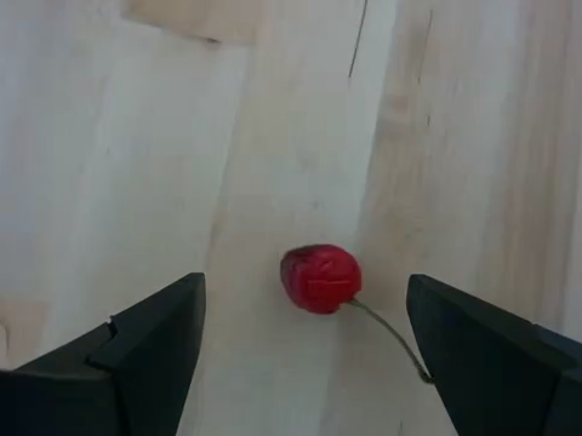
what's the real distance the spot at pixel (426, 57) to the cherry at (320, 277)
A: 4 cm
B: 9 cm
B

Guess how far the spot at pixel (483, 234) is from the lens.
A: 28 cm
B: 3 cm
C: 7 cm
D: 14 cm
D

Which lies at a shorter distance from the camera: the spot at pixel (388, 38) or the cherry at (320, 277)?
A: the spot at pixel (388, 38)
B: the cherry at (320, 277)
B

